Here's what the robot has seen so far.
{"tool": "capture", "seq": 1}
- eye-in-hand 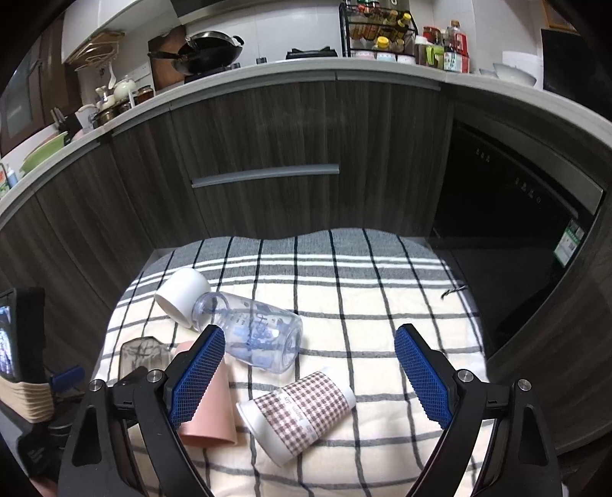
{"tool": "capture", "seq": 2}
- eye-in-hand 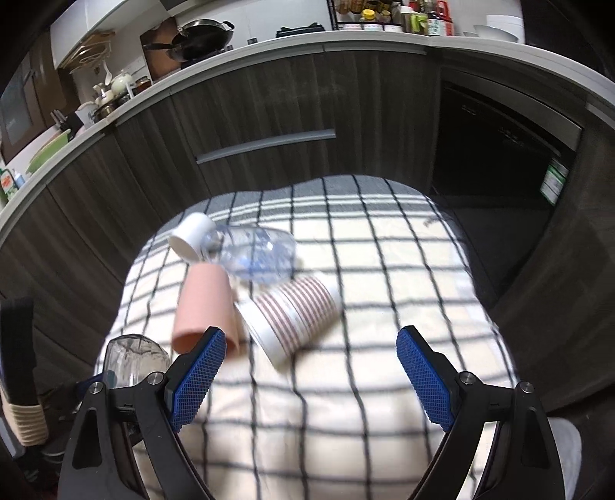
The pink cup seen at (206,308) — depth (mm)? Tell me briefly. Estimated at 218 millimetres.
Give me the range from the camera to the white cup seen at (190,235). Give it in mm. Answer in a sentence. The white cup seen at (190,235) sits about 311 millimetres away.
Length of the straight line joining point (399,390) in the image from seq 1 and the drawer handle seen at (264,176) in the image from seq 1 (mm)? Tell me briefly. About 801 millimetres apart.
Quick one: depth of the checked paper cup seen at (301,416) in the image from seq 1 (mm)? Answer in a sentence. The depth is 159 millimetres.
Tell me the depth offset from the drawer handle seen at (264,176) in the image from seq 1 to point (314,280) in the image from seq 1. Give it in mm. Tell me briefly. Approximately -477 millimetres.
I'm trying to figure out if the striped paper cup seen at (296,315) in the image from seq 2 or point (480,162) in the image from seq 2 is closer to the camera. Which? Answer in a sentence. The striped paper cup seen at (296,315) in the image from seq 2 is the nearer one.
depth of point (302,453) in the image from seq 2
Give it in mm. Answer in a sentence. It's about 169 millimetres away.
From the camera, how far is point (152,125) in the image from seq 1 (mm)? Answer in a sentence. Its depth is about 637 millimetres.
